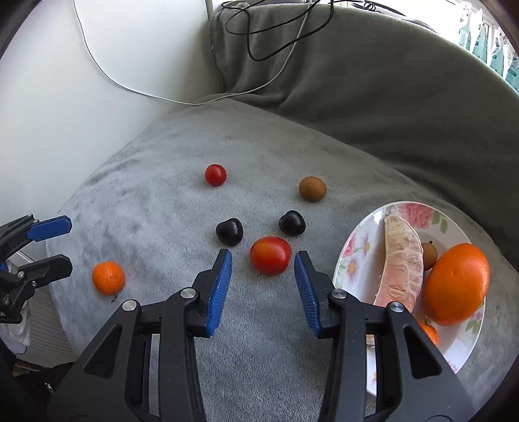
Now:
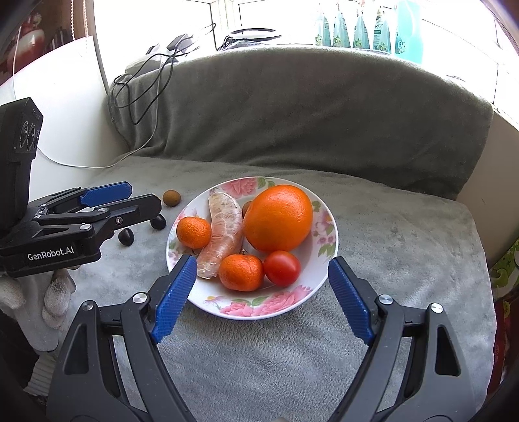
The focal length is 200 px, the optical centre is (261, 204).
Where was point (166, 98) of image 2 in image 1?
[311, 43]
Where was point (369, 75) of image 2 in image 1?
out of view
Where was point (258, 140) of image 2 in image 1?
[420, 148]
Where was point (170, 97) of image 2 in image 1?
[319, 44]
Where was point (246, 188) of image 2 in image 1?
[421, 218]
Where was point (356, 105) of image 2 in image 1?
out of view
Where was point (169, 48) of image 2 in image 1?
out of view
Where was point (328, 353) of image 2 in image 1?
out of view
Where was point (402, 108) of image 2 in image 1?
out of view
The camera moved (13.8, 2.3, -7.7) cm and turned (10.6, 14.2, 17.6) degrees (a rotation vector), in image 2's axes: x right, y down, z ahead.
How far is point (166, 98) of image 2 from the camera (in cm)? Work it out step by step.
Match in image 1: (311, 43)
Lens distortion: too large to triangulate
Depth ≈ 32.7 cm
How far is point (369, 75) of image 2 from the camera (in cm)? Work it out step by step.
Match in image 1: out of view, so can't triangulate
Depth ≈ 19.7 cm
